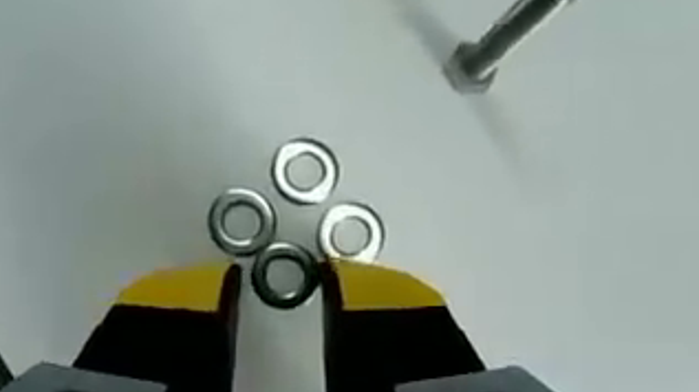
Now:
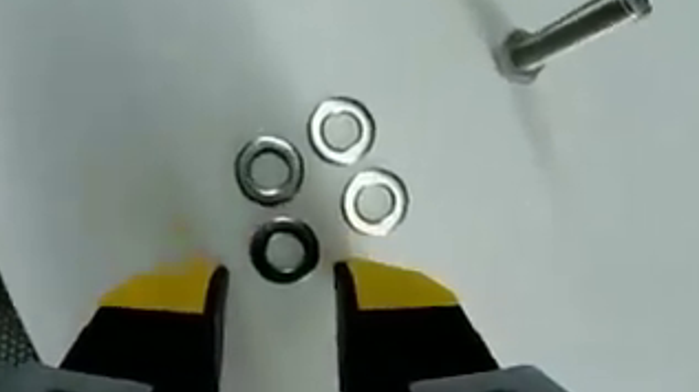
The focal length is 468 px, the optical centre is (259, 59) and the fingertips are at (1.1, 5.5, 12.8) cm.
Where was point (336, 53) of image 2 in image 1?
[289, 96]
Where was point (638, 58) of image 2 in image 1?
[586, 44]
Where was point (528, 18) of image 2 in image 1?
[471, 29]
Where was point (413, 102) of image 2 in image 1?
[373, 129]
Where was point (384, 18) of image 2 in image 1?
[330, 55]
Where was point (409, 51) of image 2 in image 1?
[359, 82]
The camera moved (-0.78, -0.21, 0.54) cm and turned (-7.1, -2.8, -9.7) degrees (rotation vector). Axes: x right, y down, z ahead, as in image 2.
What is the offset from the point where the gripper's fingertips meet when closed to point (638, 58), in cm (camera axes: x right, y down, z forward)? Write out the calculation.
In image 1: (586, 44)
Lens distortion: too large to triangulate
Estimated depth ≈ 13.6 cm
Right of the camera ≈ 14.6 cm
Down from the camera ≈ 0.0 cm
Offset = (right, down, depth) - fingertips = (14.6, 0.0, 13.6) - (1.1, 5.5, 12.8) = (13.5, -5.5, 0.8) cm
Between the fingers? no
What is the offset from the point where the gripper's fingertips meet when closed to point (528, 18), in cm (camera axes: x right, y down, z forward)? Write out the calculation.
In image 1: (471, 29)
Lens distortion: too large to triangulate
Estimated depth ≈ 14.0 cm
Right of the camera ≈ 9.1 cm
Down from the camera ≈ -1.4 cm
Offset = (right, down, depth) - fingertips = (9.1, -1.4, 14.0) - (1.1, 5.5, 12.8) = (8.0, -6.9, 1.2) cm
Between the fingers? no
